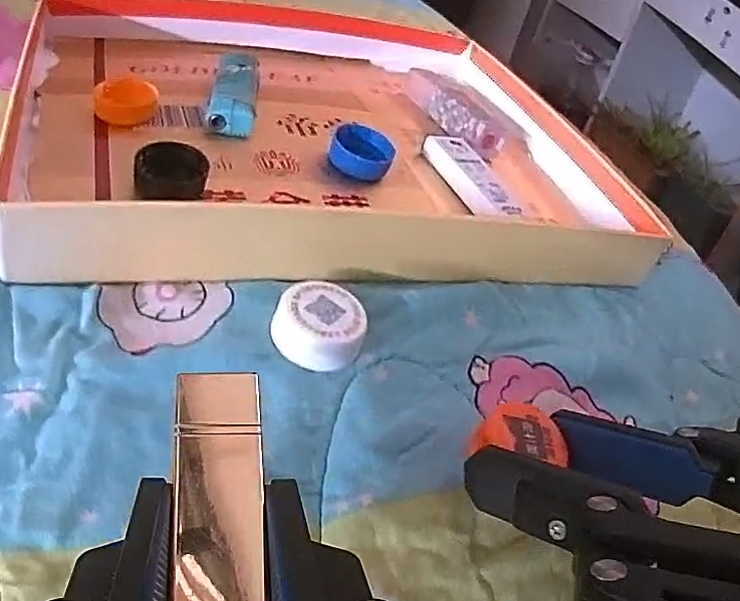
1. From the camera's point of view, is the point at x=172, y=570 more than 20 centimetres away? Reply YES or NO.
NO.
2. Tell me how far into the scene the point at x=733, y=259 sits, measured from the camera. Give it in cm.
127.6 centimetres.
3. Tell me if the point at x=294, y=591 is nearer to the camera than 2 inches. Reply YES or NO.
NO.
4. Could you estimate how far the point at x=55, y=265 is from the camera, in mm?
180 millimetres.
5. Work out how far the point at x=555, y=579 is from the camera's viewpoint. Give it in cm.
16.7 centimetres.
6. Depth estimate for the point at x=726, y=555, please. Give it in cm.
10.0 centimetres.
